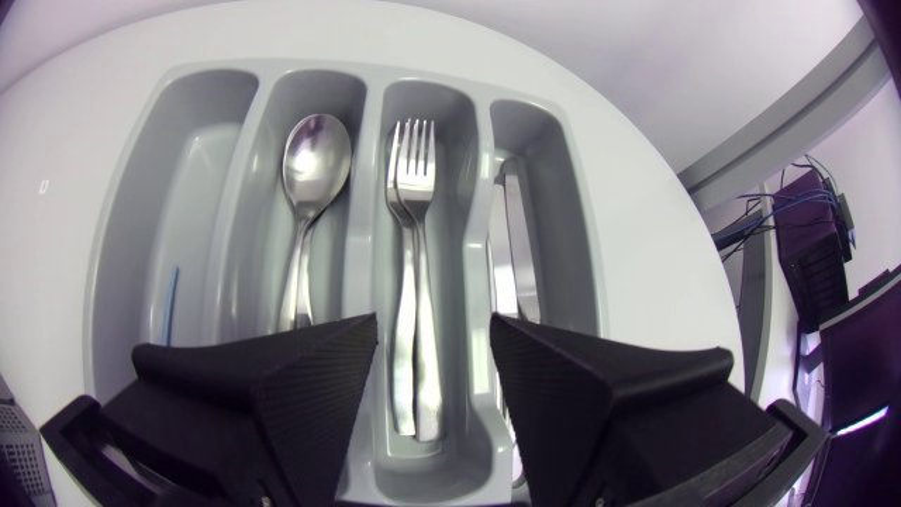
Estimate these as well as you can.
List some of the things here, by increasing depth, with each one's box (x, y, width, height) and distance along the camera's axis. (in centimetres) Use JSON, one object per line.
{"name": "silver fork", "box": [386, 121, 31, 314], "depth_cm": 15.8}
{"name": "gray cutlery tray", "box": [84, 59, 514, 445], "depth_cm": 16.9}
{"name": "silver spoon", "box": [279, 114, 73, 217], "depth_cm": 17.9}
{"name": "silver knife", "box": [489, 183, 29, 135], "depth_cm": 19.8}
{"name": "silver fork", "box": [396, 120, 47, 322], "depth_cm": 19.9}
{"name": "silver knife", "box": [503, 159, 38, 164], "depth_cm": 20.4}

